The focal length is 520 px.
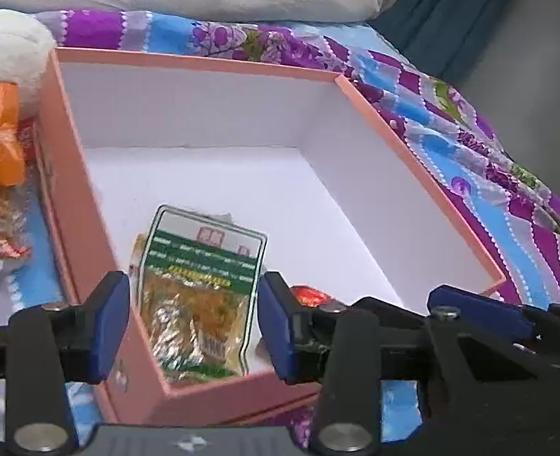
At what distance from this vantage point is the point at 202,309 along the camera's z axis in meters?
0.407

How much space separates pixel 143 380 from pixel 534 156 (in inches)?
96.32

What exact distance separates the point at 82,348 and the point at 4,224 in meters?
0.321

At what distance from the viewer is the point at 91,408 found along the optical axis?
0.331 meters

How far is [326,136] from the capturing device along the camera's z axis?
612 mm

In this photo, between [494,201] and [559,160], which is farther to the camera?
[559,160]

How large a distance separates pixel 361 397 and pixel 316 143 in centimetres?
56.7

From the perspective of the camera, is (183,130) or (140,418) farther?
(183,130)

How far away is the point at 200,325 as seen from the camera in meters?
0.397

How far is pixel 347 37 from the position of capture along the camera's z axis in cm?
103.1

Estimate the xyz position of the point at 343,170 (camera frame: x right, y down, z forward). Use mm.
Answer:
(75, -66, 600)

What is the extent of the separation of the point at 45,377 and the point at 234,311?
13.80 inches

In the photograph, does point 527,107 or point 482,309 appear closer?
point 482,309

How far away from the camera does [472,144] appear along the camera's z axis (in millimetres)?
859

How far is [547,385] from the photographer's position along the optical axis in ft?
0.240

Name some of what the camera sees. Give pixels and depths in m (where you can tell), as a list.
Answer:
- pink box (86, 186): 0.312 m
- green-and-white snack pack (203, 290): 0.416 m
- red pack (310, 296)

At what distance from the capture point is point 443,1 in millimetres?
2305

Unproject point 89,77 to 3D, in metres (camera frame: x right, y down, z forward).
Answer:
(-0.168, -0.133, 0.424)
